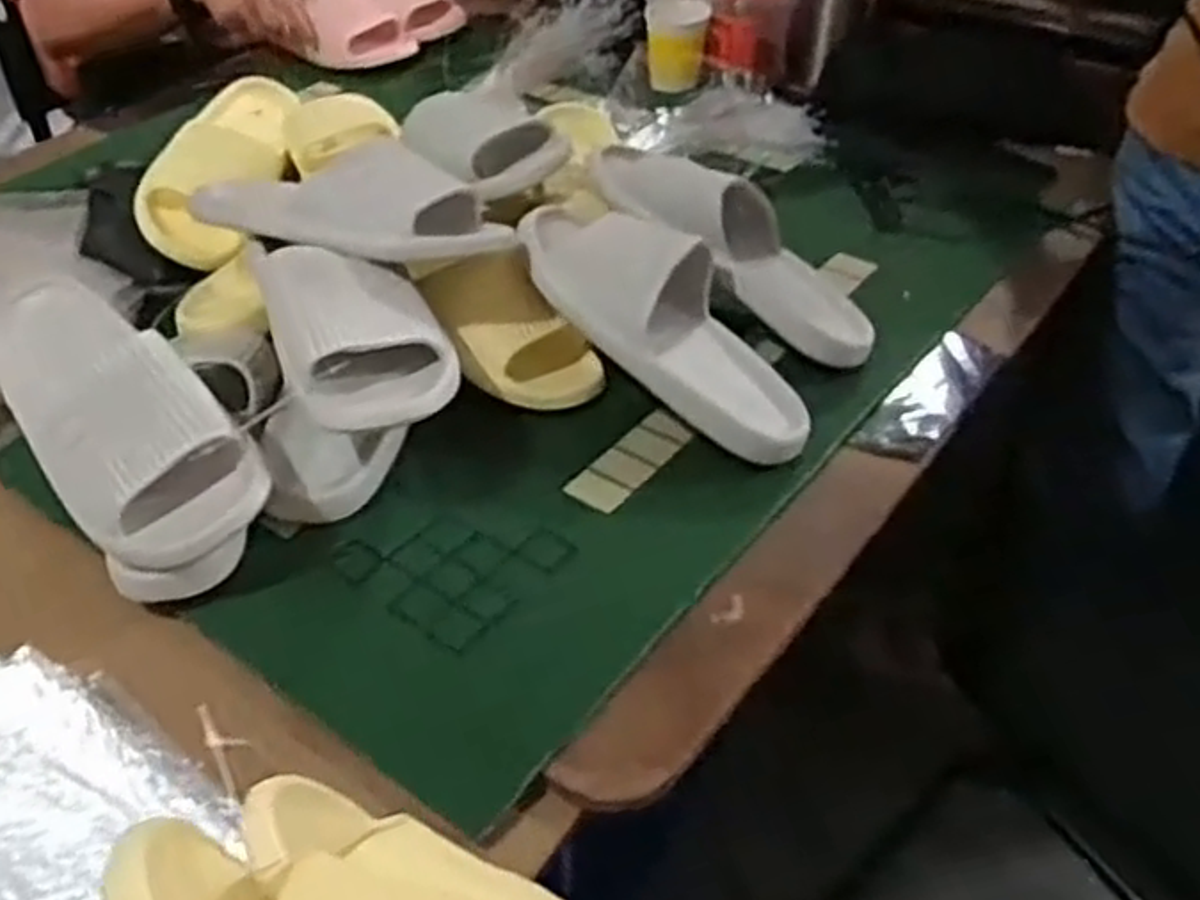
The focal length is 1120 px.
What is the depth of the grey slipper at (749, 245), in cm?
89.2
